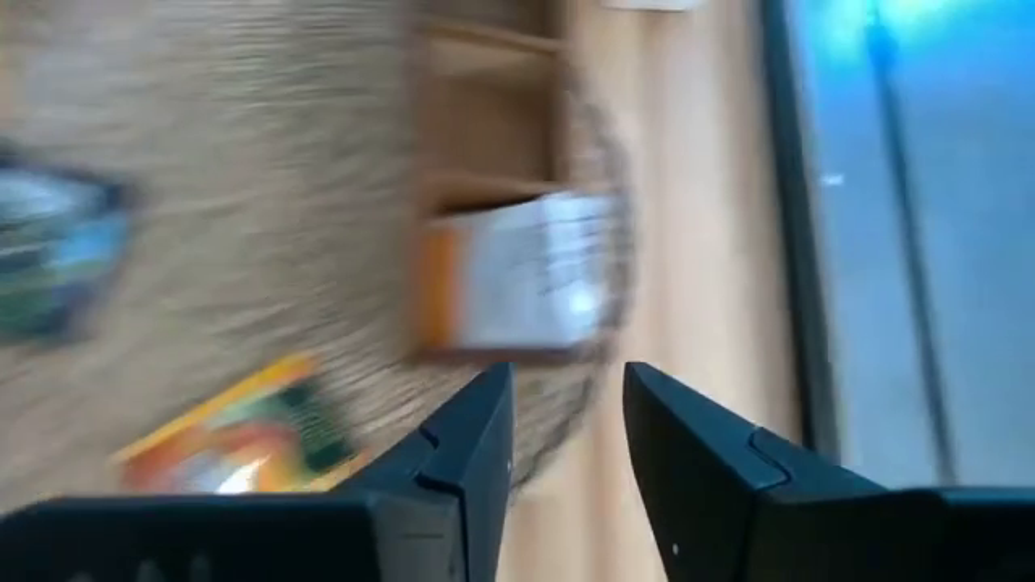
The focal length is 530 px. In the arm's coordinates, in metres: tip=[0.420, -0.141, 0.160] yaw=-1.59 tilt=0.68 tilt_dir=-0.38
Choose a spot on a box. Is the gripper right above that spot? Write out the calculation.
Box: at (484, 112)
Spot straight below the gripper: (458, 418)
Error right in the picture ≈ 0.003 m
Error up in the picture ≈ 0.155 m
Picture right, in the arm's axes = (cos(yaw), sin(yaw)) = (cos(-1.59), sin(-1.59)) = (-0.019, -1.000)
Picture up, in the arm's axes = (-sin(yaw), cos(yaw)) = (1.000, -0.019)
Move = error right × picture right + error up × picture up = 0.003 × (-0.019, -1.000) + 0.155 × (1.000, -0.019) = (0.155, -0.006) m
Target = tip + move = (0.420, -0.141) + (0.155, -0.006) = (0.575, -0.147) m
Length of the move = √(0.155² + (-0.006)²) = 0.155 m
Lined up (within 0.02 m)? 0.155 ≥ 0.02, so no
